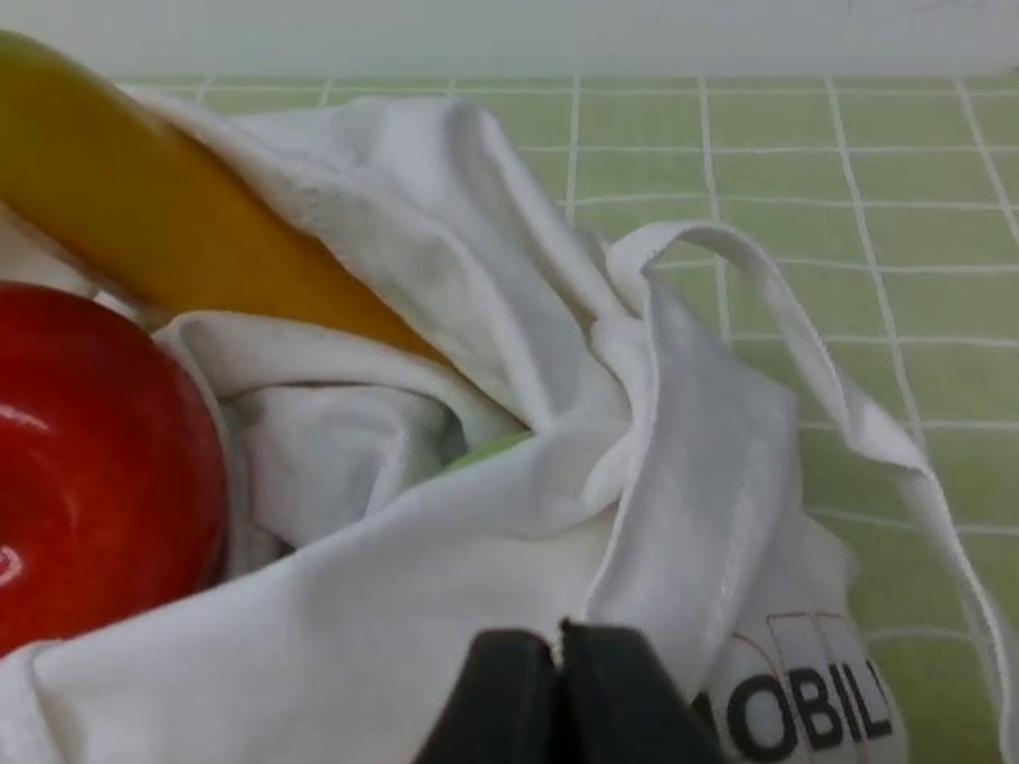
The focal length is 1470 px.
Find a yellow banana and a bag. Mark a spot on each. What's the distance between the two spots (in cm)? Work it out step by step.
Yellow banana: at (137, 189), depth ≈ 28.3 cm
Bag: at (350, 671), depth ≈ 23.0 cm
Gap in the image plane ≈ 9.3 cm
Depth gap = 28.3 − 23.0 = 5.3 cm
Total distance = √(gap in the image plane² + depth gap²) = √(9.3² + 5.3²) = 10.7 cm
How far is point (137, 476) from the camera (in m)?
0.259
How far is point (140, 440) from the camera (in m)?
0.261
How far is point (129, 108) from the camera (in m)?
0.278
